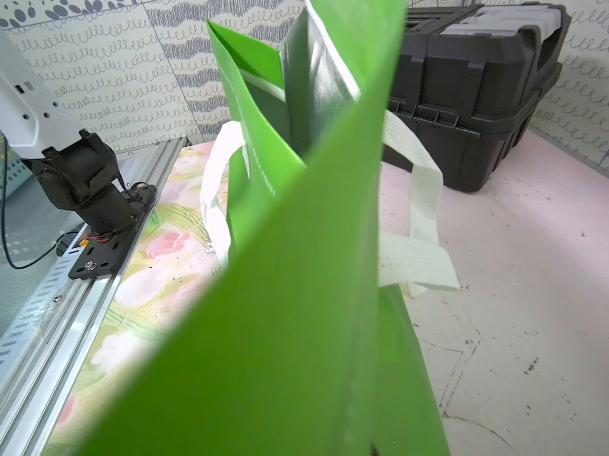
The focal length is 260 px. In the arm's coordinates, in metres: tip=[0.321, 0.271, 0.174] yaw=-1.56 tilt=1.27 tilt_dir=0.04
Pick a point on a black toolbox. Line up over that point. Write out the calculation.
Black toolbox: at (479, 67)
Where the gripper would land: (338, 444)
Gap right in the image ≈ 0.170 m
Gap up in the image ≈ 0.275 m
Image right, in the arm's axes = (cos(yaw), sin(yaw)) = (cos(-1.56), sin(-1.56)) = (0.011, -1.000)
Image up, in the arm's axes = (-sin(yaw), cos(yaw)) = (1.000, 0.011)
Move = gap right * image right + gap up * image up = 0.170 * (0.011, -1.000) + 0.275 * (1.000, 0.011) = (0.277, -0.167) m
Target = tip + move = (0.321, 0.271) + (0.277, -0.167) = (0.598, 0.104) m
Distance to move = sqrt(0.277^2 + (-0.167)^2) = 0.323 m
Already lined up (within 0.02 m)? 0.323 >= 0.02, so no
